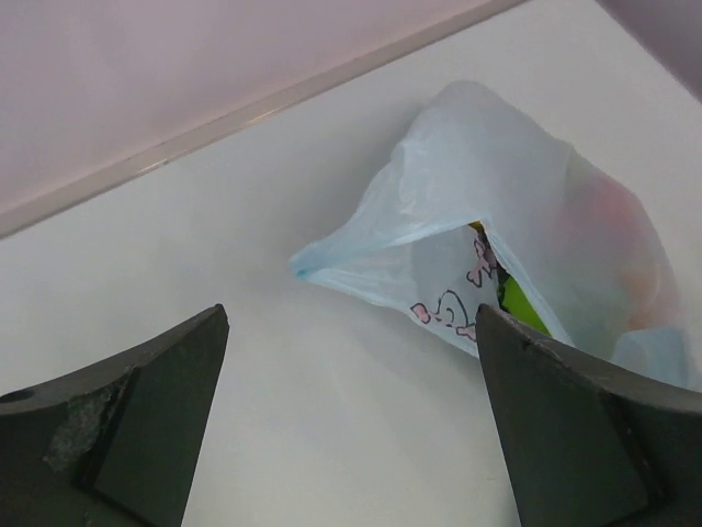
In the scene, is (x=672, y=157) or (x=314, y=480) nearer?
(x=314, y=480)

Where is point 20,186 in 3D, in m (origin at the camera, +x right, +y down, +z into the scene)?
(-0.327, -0.071, 0.406)

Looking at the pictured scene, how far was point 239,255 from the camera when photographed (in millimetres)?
434

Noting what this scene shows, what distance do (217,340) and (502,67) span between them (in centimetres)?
60.6

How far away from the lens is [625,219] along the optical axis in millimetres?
518

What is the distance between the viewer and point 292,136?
50.1 centimetres

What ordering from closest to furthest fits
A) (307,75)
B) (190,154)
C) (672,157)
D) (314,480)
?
(314,480) < (190,154) < (307,75) < (672,157)

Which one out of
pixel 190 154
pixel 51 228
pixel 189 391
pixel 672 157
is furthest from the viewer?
pixel 672 157

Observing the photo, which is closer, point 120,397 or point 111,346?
point 120,397

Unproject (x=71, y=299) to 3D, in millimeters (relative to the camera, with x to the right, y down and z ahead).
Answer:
(-267, 37, 392)

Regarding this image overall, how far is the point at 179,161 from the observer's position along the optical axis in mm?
466

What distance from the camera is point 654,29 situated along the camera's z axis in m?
0.68

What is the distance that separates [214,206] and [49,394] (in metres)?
0.40

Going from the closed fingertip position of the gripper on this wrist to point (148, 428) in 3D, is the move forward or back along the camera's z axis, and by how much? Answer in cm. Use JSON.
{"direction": "back", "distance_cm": 5.7}

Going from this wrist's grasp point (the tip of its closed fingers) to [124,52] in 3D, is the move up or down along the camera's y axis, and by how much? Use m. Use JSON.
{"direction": "up", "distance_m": 0.193}

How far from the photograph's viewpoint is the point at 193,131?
18.81 inches

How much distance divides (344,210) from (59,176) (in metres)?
0.29

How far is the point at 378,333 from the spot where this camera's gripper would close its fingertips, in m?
0.28

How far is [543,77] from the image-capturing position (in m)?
0.61

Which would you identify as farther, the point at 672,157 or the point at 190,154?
the point at 672,157

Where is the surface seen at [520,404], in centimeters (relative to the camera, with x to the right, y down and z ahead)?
(4.3, 3.8, 11.1)

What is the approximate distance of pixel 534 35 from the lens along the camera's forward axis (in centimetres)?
63.9

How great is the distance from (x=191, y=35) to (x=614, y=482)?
0.43m

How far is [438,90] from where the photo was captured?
0.56 m

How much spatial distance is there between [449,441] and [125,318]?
32.5 centimetres

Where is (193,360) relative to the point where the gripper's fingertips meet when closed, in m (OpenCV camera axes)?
(-0.044, 0.010, -0.032)

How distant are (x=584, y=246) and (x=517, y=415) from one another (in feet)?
1.39
